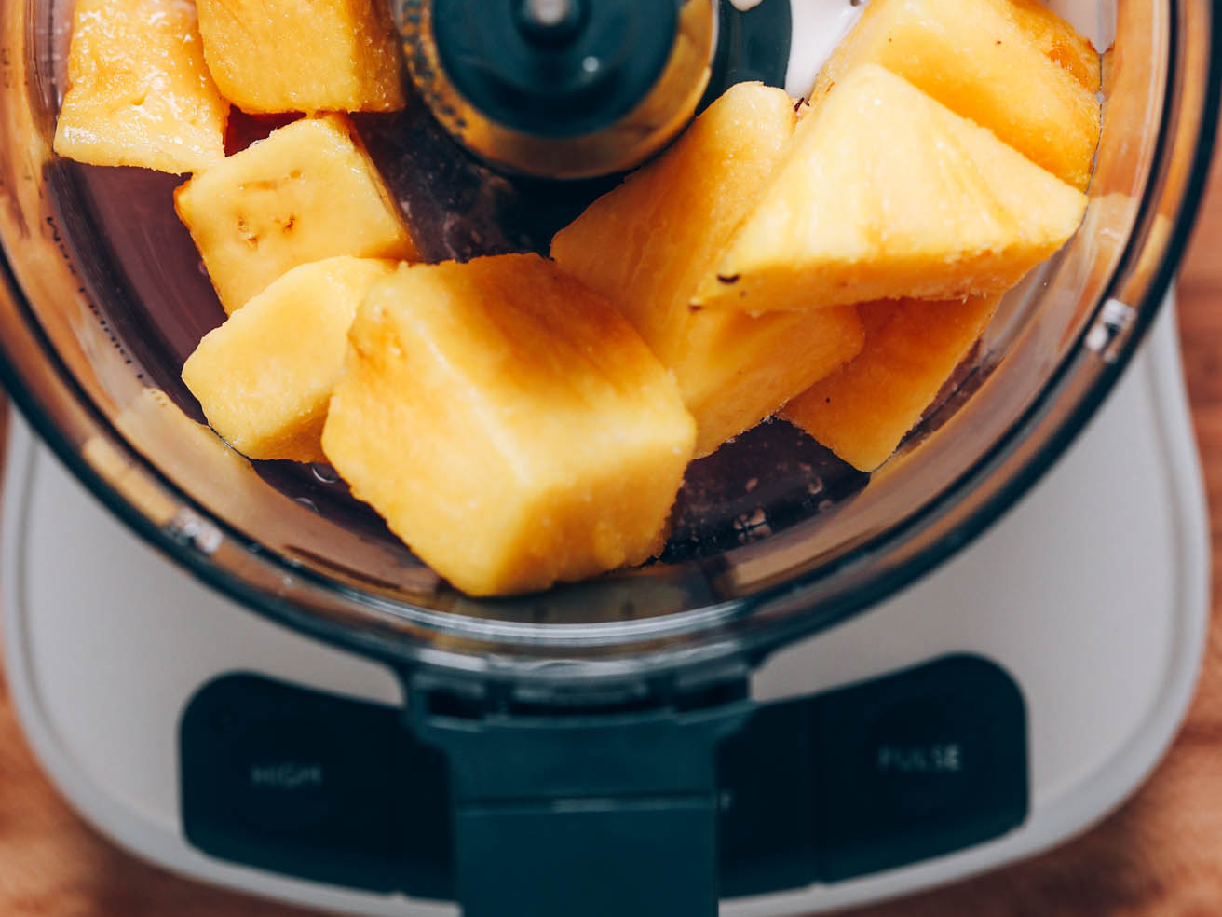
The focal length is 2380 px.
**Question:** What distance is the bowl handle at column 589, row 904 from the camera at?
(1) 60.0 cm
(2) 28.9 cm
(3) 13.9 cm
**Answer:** (2) 28.9 cm

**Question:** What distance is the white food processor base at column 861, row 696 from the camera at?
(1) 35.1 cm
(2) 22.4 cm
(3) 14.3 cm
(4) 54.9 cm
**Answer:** (1) 35.1 cm

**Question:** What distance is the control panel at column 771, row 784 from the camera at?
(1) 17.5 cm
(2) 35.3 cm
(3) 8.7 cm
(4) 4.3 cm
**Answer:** (2) 35.3 cm

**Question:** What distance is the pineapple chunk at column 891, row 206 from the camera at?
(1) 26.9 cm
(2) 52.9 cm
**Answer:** (1) 26.9 cm

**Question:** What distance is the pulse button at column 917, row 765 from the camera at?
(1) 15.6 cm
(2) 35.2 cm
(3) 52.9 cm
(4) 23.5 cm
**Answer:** (2) 35.2 cm

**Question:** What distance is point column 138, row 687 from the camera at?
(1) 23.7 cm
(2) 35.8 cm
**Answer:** (2) 35.8 cm

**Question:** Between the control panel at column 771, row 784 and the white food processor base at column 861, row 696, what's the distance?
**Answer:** 1.9 cm

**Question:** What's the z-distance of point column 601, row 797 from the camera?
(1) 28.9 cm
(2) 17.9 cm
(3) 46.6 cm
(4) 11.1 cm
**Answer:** (1) 28.9 cm

